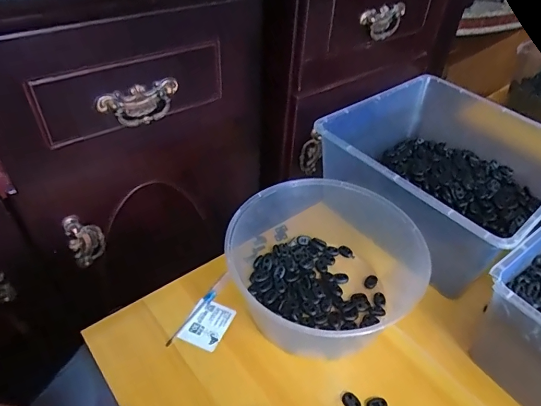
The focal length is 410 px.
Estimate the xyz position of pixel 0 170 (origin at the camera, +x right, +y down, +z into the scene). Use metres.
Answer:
(-0.276, -0.033, 0.441)

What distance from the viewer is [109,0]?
0.376 metres

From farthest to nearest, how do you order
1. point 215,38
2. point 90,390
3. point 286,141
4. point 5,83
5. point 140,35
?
point 286,141 → point 90,390 → point 215,38 → point 140,35 → point 5,83

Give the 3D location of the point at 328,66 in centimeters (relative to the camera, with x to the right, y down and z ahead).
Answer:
(8.2, -18.9, 57.0)

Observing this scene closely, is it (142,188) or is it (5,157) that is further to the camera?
(142,188)

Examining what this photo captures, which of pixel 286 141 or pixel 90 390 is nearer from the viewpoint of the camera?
pixel 90 390

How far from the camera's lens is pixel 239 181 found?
0.633 meters

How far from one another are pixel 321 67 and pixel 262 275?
29.1 centimetres

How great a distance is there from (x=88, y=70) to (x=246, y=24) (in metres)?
0.184

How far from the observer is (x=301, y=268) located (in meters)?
0.552

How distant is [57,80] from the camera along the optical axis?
15.78 inches

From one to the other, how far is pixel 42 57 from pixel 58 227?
20.8 cm

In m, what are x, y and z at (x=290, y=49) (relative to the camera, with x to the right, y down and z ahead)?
(0.026, -0.195, 0.526)

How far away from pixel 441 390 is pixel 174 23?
48.5 centimetres

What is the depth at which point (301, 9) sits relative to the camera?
49.8 centimetres

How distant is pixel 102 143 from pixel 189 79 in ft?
0.394

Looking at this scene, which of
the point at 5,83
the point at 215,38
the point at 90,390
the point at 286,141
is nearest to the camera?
the point at 5,83

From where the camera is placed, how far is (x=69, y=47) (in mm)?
399

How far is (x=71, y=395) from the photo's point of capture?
1.716 ft

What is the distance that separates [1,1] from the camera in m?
0.334

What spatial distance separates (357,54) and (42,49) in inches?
15.55

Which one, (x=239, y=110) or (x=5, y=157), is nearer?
(x=5, y=157)

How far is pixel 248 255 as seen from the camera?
57.6cm
